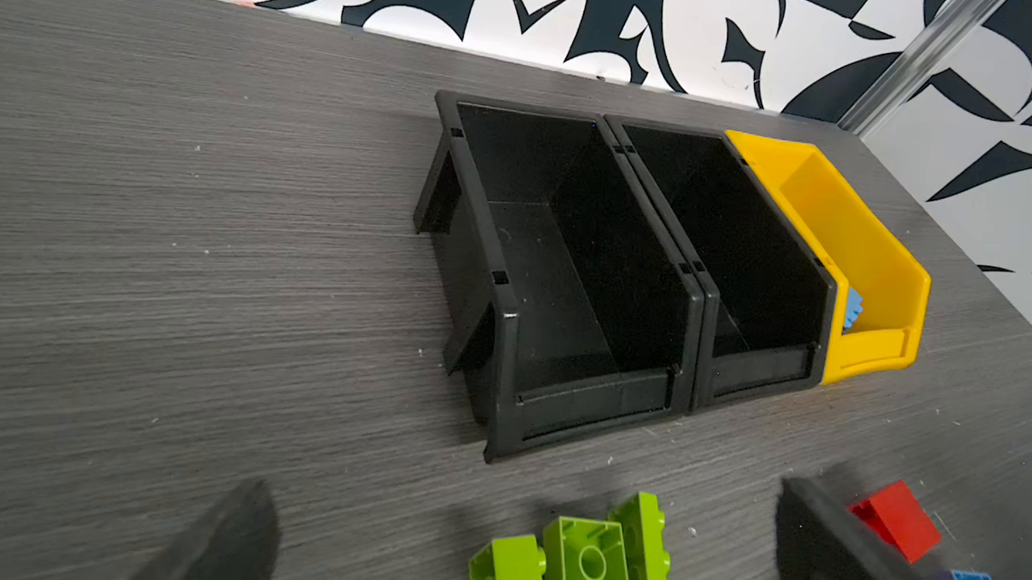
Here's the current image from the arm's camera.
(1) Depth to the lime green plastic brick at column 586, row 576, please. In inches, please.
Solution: 8.6 inches.
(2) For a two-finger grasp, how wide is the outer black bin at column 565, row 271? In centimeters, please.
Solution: 13.2 centimeters.
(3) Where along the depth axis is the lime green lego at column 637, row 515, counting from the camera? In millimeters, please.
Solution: 238 millimeters.
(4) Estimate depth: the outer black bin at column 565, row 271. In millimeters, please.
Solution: 360 millimeters.
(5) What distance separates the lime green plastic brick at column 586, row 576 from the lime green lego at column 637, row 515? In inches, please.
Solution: 1.4 inches.
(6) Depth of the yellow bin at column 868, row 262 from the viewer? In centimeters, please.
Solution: 41.3 centimeters.
